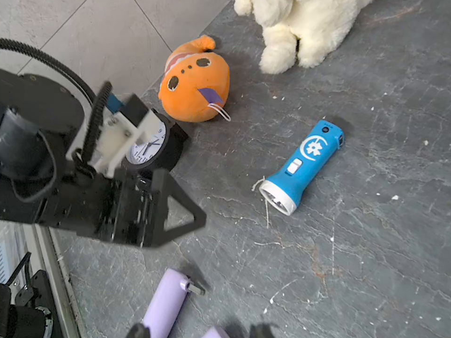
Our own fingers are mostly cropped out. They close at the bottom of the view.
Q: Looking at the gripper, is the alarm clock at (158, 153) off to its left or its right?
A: The alarm clock at (158, 153) is positioned to the gripper's left.
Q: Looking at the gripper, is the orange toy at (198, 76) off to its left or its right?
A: The orange toy at (198, 76) is positioned to the gripper's left.
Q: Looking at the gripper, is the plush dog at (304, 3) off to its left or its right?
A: The plush dog at (304, 3) is positioned to the gripper's right.
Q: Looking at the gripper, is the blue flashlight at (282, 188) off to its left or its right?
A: The blue flashlight at (282, 188) is positioned to the gripper's right.
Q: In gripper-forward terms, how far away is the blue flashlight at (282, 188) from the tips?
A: Along where the gripper points, the separation between its tips and the blue flashlight at (282, 188) is 244mm.
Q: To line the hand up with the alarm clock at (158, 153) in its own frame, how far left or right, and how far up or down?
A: The sideways and vertical offset from the gripper's axis to the alarm clock at (158, 153) is 74mm to the left and 130mm down.
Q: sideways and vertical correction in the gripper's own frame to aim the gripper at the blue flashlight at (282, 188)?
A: In the gripper's own frame, pointing the fingers straight at the blue flashlight at (282, 188) calls for a shift of 89mm to the right and 102mm down.
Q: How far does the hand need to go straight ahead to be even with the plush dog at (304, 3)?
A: The axial distance from the jaws to the plush dog at (304, 3) is 401mm.
